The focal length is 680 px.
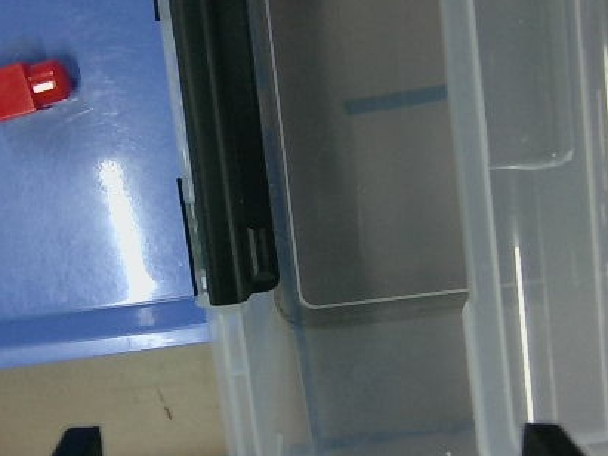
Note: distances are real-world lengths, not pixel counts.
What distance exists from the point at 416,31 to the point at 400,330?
20.6cm

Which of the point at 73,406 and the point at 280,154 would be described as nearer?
the point at 280,154

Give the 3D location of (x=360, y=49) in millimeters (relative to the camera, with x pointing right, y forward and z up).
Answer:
(37, 446, 117)

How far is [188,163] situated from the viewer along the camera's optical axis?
0.962ft

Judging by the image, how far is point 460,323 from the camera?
0.49 metres

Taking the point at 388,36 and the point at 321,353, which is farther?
the point at 321,353

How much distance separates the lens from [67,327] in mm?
466

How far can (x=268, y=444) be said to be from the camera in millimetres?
325

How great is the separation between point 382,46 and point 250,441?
262 millimetres

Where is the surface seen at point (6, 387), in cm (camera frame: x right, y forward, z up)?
(-21.2, 48.6, -11.4)

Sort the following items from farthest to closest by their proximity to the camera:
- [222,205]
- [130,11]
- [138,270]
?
[138,270]
[130,11]
[222,205]

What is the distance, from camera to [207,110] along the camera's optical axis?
28.2 cm

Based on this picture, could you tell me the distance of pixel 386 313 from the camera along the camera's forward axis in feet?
1.60

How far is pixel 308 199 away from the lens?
18.35 inches

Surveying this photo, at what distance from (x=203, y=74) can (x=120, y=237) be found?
218mm

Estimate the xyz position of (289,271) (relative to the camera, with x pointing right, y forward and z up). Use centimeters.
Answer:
(-1.0, 47.6, -3.0)

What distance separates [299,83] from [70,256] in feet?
0.65

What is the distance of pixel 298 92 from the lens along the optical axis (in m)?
0.45

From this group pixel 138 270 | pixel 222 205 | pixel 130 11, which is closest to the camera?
pixel 222 205

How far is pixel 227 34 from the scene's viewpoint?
279 mm

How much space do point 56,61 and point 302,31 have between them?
0.16 meters

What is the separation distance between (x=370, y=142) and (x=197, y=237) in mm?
193

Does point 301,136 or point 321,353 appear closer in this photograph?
point 301,136
